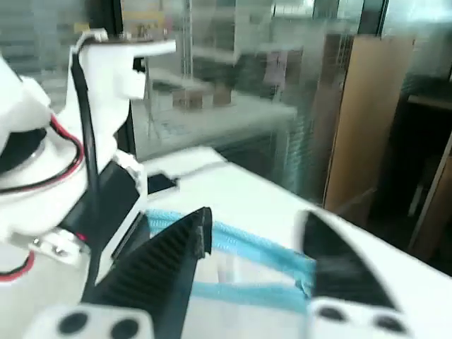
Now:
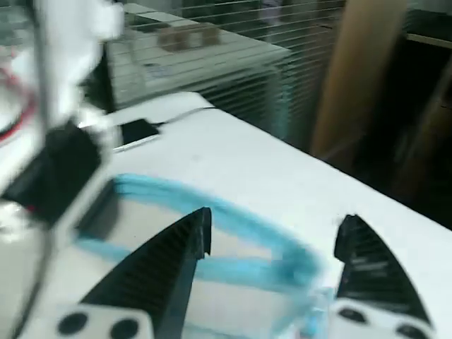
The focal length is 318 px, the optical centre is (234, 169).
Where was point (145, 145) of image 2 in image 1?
[162, 197]
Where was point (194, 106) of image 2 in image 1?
[209, 160]
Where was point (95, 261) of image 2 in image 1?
hidden
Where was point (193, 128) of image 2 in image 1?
[208, 180]
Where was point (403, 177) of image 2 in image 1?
[418, 233]
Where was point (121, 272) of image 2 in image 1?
on the gripper
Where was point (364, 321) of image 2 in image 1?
on the gripper
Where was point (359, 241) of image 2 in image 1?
on the gripper
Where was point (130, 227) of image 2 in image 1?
hidden
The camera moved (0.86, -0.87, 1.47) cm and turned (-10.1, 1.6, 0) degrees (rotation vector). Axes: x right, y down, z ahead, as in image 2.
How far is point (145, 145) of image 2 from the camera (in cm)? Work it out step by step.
In image 1: (162, 197)
Lens distortion: small
Corrected for the turn = (162, 197) rotated by (10.1, -1.6, 0) degrees = (153, 141)
Parallax in x = 153 - 145 = 8 px, too small to triangulate
Depth by eye ≈ 50.0 cm
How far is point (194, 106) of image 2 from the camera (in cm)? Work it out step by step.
In image 1: (209, 160)
Lens distortion: small
Corrected for the turn = (209, 160) rotated by (10.1, -1.6, 0) degrees = (199, 103)
Parallax in x = 199 - 194 = 5 px, too small to triangulate
Depth by eye ≈ 61.0 cm
